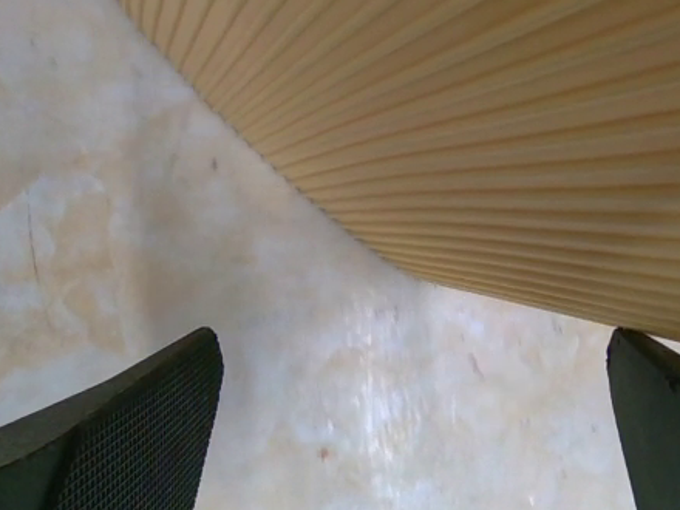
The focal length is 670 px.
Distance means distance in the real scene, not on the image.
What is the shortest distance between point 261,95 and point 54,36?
64 millimetres

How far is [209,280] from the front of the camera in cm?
20.6

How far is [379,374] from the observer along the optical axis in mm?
225

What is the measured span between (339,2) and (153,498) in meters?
0.088

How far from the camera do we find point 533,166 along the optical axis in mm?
113

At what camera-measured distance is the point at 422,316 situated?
0.231m

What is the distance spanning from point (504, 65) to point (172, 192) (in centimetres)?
12.8

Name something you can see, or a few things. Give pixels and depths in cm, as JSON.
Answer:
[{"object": "bin", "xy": [676, 90], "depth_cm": 7.8}]

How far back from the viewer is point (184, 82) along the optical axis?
20.3cm

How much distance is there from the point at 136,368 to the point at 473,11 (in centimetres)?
8.2

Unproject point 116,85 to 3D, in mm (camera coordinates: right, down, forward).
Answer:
(-62, -48, 197)

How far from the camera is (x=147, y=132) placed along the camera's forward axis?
200 mm

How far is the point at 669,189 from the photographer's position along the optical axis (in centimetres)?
9.4

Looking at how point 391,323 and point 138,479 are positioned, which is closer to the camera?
point 138,479

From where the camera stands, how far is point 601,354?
26.0cm

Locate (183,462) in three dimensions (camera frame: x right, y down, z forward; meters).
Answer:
(-0.029, 0.038, 0.127)

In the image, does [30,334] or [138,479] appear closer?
[138,479]

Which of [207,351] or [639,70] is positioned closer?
[639,70]
